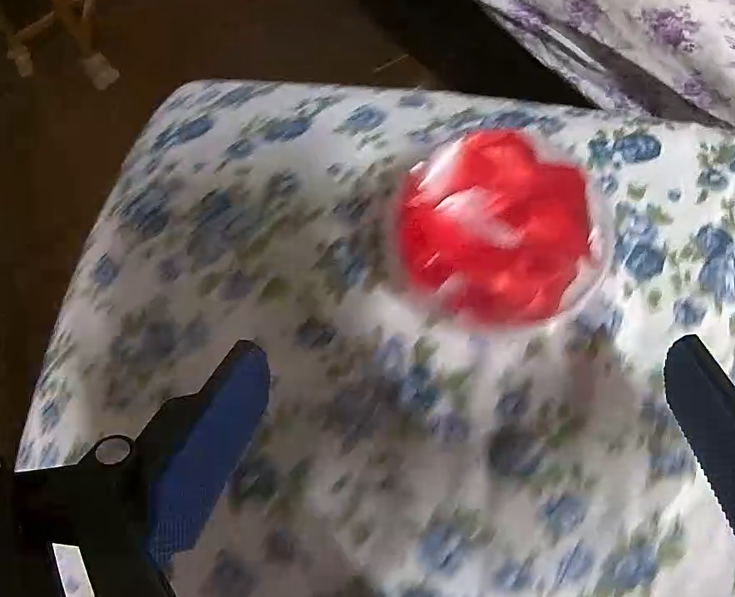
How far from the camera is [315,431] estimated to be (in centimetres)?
14.0

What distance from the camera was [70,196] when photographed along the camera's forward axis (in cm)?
92.6

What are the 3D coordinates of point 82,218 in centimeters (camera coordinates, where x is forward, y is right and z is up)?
(90.0, -57.2, 12.8)

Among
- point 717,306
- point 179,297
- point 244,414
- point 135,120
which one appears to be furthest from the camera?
point 135,120

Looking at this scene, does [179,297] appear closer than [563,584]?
No

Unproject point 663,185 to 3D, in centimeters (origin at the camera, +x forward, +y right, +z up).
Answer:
(14.6, 9.7, 3.5)

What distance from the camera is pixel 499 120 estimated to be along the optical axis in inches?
6.59

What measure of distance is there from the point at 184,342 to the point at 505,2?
1.809 feet

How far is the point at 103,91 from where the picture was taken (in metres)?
1.025

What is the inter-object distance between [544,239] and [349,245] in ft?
0.207

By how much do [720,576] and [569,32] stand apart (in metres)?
0.528

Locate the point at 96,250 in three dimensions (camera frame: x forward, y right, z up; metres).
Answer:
(0.178, -0.105, 0.013)

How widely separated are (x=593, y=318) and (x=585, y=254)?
0.030 meters

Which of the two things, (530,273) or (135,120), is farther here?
(135,120)

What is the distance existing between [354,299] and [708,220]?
11.6 cm

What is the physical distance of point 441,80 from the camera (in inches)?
33.46

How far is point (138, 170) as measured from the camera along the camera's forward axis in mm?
188

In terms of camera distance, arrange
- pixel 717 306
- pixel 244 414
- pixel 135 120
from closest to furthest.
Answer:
pixel 244 414
pixel 717 306
pixel 135 120

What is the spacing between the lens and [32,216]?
0.931 metres

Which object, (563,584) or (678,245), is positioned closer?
(563,584)

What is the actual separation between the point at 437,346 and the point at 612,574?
81 millimetres

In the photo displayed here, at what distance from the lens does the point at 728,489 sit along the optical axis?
0.072 m

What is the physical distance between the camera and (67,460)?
0.487 feet
